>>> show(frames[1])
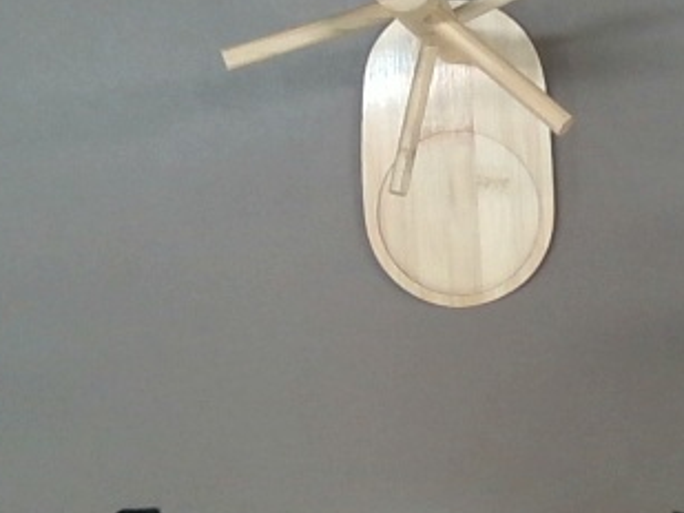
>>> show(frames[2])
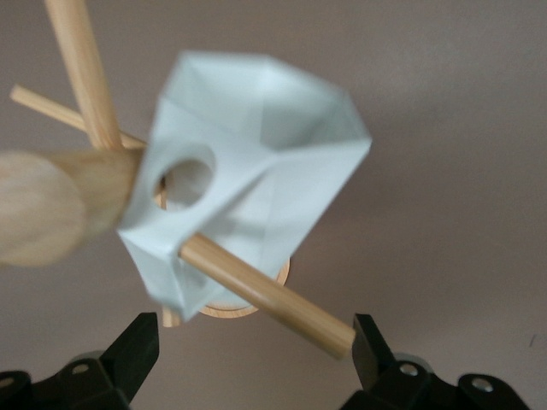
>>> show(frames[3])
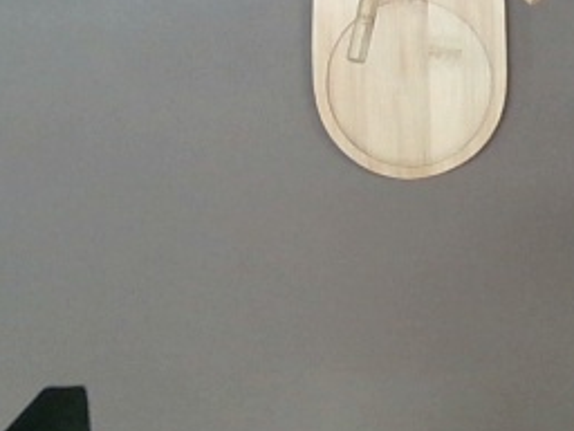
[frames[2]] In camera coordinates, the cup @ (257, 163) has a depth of 11 centimeters.
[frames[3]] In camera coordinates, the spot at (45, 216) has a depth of 69 centimeters.
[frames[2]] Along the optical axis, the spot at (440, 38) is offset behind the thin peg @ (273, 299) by 26 centimeters.
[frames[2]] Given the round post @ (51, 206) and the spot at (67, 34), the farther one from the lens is the spot at (67, 34).
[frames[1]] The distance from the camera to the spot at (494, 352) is 64 centimeters.
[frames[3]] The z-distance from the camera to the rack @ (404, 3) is 59 centimeters.
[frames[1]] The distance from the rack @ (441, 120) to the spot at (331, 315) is 17 centimeters.
